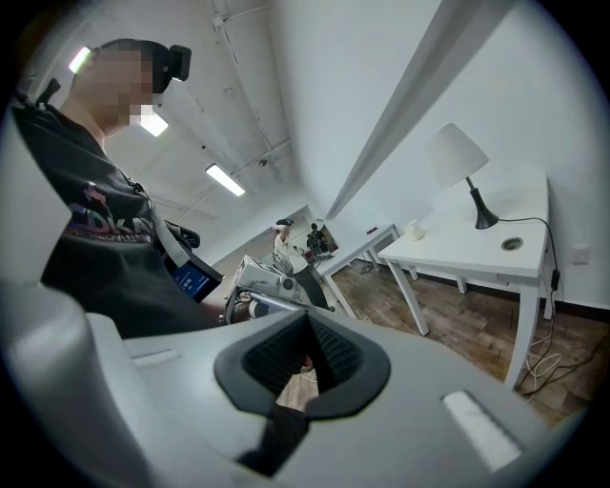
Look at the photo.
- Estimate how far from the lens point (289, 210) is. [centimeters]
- 401.7cm
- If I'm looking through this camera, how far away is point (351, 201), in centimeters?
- 216.7cm
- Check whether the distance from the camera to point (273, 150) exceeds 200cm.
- Yes
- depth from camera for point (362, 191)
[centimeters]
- 168.9cm
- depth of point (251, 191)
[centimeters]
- 368.1cm
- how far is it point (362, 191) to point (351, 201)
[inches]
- 18.8in
